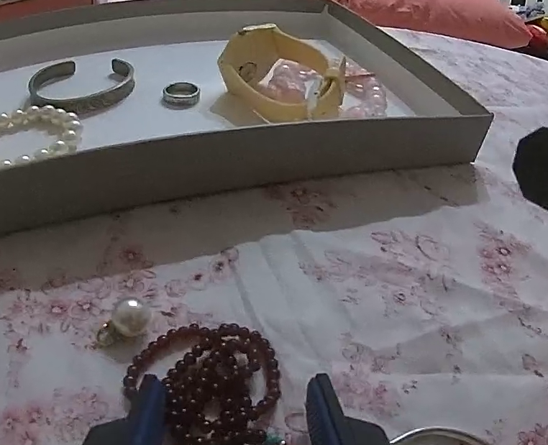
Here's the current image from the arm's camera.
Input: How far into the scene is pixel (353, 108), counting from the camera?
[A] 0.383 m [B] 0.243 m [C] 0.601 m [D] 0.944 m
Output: B
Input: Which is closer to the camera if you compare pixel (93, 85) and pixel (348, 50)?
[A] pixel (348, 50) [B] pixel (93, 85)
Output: B
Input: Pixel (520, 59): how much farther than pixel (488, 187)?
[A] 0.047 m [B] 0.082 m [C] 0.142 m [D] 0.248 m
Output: D
